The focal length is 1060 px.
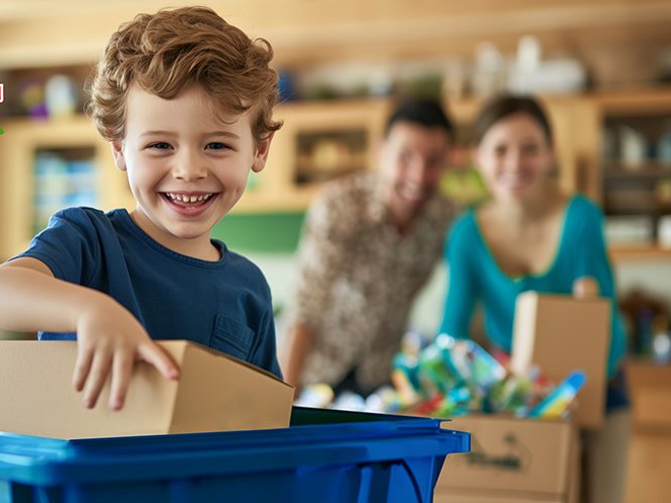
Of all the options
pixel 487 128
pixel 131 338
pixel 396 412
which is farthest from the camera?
pixel 487 128

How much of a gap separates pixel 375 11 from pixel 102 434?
4.23 m

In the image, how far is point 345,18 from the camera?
4971 millimetres

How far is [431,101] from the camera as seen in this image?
9.03 ft

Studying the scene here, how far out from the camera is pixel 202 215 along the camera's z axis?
3.87 ft

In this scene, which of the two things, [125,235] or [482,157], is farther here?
[482,157]

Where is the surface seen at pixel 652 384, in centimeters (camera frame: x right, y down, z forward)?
(139, 59, 470)

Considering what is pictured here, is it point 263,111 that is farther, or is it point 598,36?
point 598,36

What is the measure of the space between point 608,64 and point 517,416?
151 inches

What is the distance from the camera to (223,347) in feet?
4.10

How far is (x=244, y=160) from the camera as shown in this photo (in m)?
1.20

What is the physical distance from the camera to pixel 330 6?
499 centimetres

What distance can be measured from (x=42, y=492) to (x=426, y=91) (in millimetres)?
4851

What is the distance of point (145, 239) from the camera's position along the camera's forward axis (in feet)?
3.97

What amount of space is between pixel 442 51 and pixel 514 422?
4011mm

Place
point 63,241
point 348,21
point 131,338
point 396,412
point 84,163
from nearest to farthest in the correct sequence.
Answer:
point 131,338, point 63,241, point 396,412, point 348,21, point 84,163

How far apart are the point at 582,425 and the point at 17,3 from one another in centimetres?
347

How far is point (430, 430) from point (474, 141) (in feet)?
5.22

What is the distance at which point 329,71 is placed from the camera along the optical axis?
19.8ft

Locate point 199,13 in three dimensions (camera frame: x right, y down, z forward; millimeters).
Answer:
(-157, -275, 1217)

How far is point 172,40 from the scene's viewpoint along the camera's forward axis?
115 centimetres

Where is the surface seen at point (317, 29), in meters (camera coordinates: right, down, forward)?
(-0.09, -1.05, 5.01)

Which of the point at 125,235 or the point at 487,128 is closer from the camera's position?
the point at 125,235
